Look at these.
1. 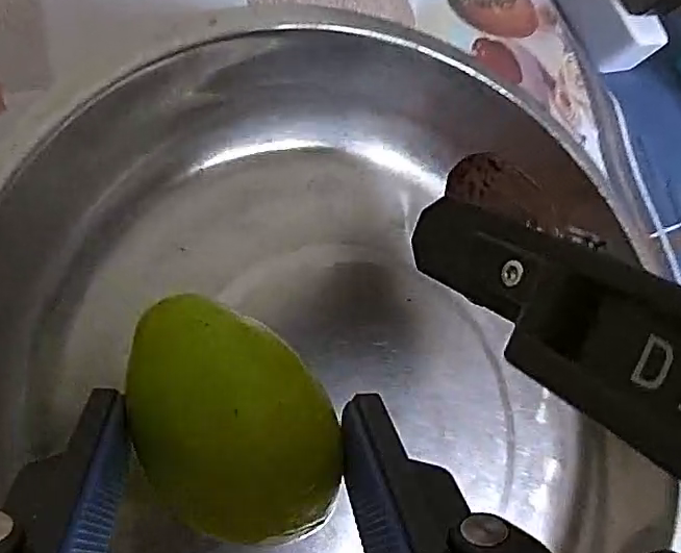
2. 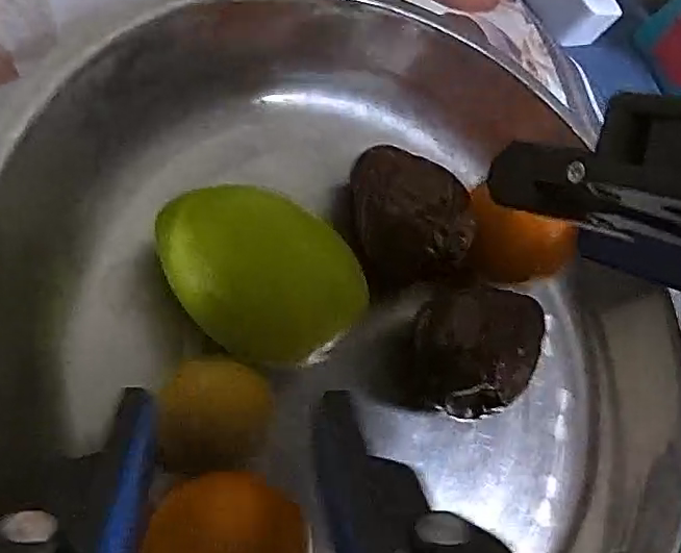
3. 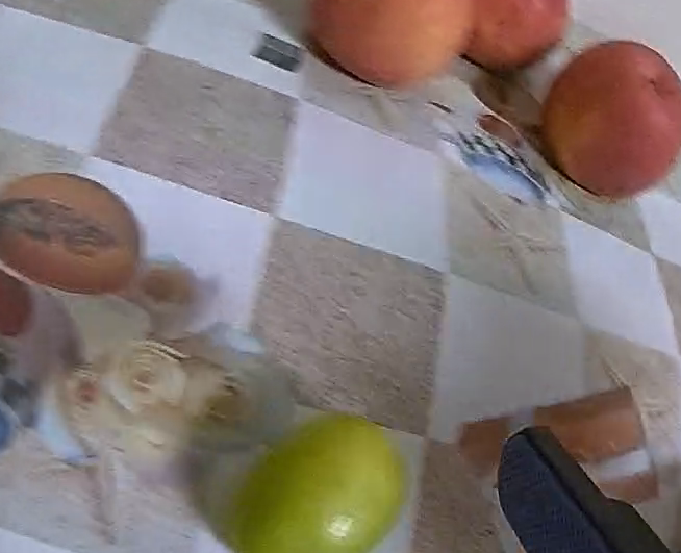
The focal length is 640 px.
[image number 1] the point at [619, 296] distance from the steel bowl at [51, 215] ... 0.116 m
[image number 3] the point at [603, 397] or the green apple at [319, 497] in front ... the green apple at [319, 497]
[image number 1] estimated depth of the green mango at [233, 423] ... 0.104 m
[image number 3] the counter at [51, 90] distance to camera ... 0.208 m
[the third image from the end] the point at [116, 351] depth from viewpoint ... 0.148 m
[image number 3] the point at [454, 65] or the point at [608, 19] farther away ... the point at [608, 19]
